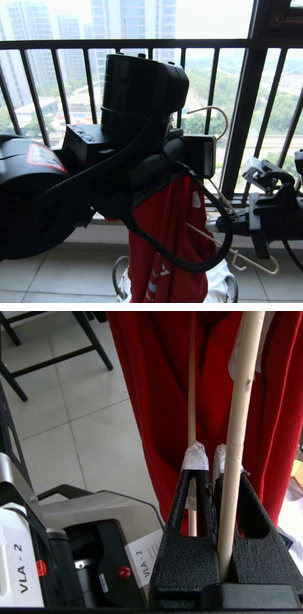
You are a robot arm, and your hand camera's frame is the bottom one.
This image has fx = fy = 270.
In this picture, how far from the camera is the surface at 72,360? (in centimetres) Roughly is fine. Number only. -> 136
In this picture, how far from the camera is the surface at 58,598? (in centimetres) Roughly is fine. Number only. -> 39
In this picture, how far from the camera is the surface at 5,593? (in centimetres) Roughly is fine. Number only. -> 31
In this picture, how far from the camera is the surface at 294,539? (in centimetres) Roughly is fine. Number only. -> 48
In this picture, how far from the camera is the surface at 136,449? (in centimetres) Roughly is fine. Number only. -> 108
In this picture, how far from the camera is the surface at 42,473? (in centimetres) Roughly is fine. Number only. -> 111
